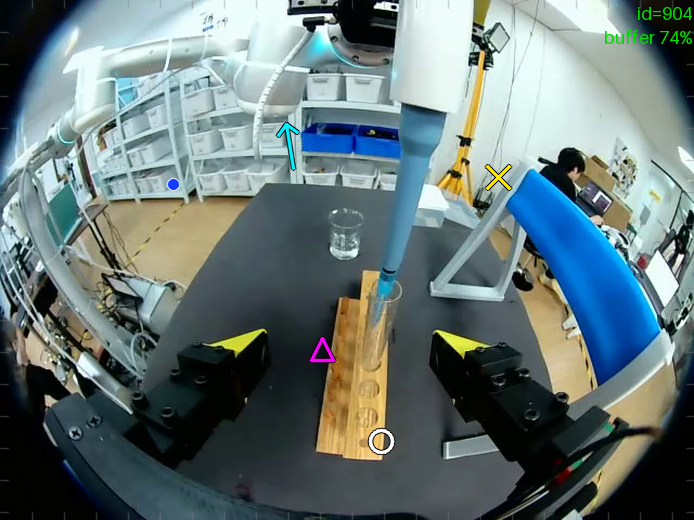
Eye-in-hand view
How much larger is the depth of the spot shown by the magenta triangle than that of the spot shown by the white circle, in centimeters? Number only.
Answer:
16
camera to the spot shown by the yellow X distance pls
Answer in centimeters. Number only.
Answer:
213
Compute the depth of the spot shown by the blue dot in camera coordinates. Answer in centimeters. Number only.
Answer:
219
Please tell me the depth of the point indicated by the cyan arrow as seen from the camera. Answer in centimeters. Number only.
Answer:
170
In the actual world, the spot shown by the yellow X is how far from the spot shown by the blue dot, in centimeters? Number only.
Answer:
396
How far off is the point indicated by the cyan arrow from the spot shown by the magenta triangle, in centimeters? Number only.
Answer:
193
